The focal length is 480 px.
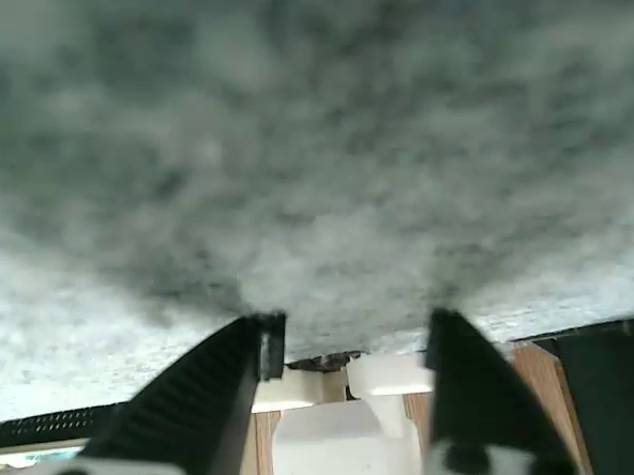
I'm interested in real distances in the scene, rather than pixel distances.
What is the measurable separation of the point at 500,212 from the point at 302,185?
3.0 centimetres

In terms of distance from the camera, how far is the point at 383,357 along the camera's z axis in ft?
0.63

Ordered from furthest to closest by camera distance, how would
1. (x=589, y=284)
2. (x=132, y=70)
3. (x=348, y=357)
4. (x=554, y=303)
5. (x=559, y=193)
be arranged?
(x=348, y=357), (x=554, y=303), (x=589, y=284), (x=559, y=193), (x=132, y=70)

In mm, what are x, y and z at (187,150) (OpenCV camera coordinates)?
(-11, -8, 42)

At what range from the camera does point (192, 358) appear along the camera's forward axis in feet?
0.34

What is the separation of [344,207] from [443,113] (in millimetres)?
19

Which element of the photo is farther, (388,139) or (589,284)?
(589,284)

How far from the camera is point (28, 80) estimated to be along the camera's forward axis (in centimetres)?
3.2

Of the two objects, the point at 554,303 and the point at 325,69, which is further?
the point at 554,303

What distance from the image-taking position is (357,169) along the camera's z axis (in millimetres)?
49

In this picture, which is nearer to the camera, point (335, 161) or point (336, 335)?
point (335, 161)

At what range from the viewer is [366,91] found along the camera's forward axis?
0.123 feet

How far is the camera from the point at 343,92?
0.04 m

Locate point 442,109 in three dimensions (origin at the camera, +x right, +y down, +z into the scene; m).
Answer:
(0.011, -0.011, 0.041)

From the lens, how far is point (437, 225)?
6.7 cm

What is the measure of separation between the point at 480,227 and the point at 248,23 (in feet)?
0.17

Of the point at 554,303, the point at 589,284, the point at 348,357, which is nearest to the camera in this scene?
the point at 589,284

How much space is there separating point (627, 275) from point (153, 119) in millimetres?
117

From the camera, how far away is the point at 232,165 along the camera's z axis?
0.04 meters

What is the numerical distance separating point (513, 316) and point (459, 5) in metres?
0.14

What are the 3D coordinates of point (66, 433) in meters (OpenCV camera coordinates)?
(-0.208, 0.163, 0.399)

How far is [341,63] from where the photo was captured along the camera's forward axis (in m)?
0.03

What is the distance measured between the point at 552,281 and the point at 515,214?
54mm
